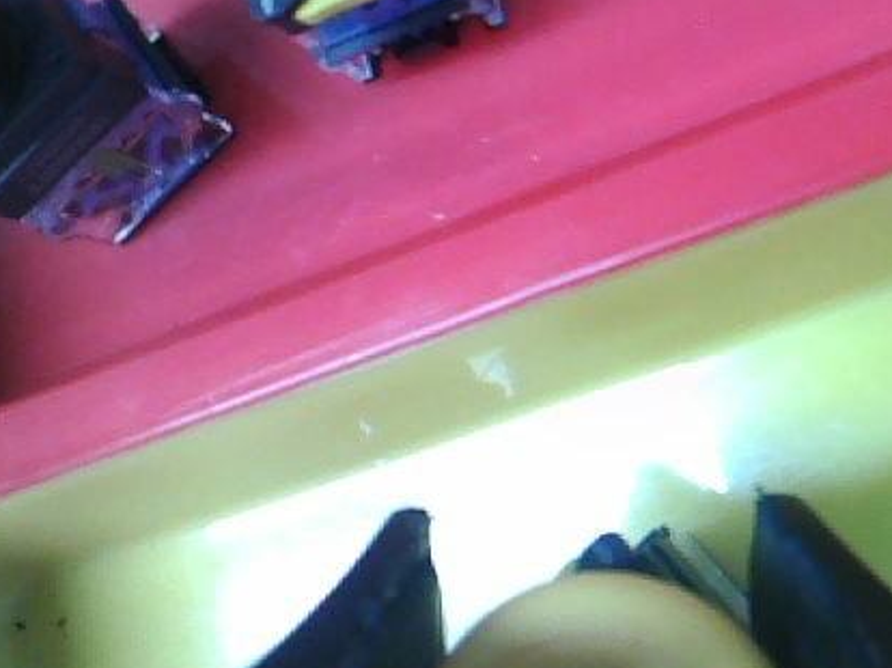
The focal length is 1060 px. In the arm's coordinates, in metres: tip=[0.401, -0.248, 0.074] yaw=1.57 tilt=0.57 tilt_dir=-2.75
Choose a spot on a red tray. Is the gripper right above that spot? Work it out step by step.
Red tray: at (774, 3)
Going straight down, the gripper lands at: (614, 587)
Gap right in the picture ≈ 0.018 m
Gap up in the picture ≈ 0.089 m
Picture right, in the arm's axes = (cos(yaw), sin(yaw)) = (cos(1.57), sin(1.57)) = (0.001, 1.000)
Picture up, in the arm's axes = (-sin(yaw), cos(yaw)) = (-1.000, 0.001)
Move = gap right × picture right + gap up × picture up = 0.018 × (0.001, 1.000) + 0.089 × (-1.000, 0.001) = (-0.089, 0.018) m
Goal = tip + move = (0.401, -0.248) + (-0.089, 0.018) = (0.312, -0.230) m
Length of the move = √((-0.089)² + 0.018²) = 0.091 m
Lined up (within 0.02 m)? 0.091 ≥ 0.02, so no
